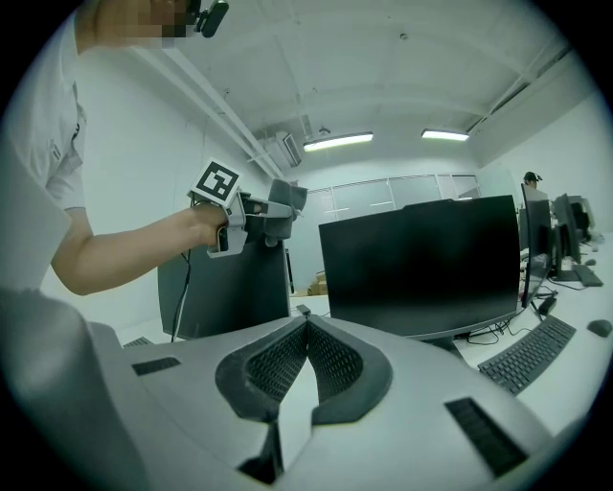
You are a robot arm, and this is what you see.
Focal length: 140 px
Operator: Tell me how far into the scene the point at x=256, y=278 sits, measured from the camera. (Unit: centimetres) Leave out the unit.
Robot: 34.2
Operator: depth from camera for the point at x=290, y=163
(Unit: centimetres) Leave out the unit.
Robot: 289.6
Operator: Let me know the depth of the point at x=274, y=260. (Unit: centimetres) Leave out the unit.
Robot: 34.2
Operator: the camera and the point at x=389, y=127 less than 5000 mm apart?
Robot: yes
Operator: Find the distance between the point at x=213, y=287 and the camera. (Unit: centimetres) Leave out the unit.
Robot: 35.9
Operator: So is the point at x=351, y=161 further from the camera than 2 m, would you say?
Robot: yes
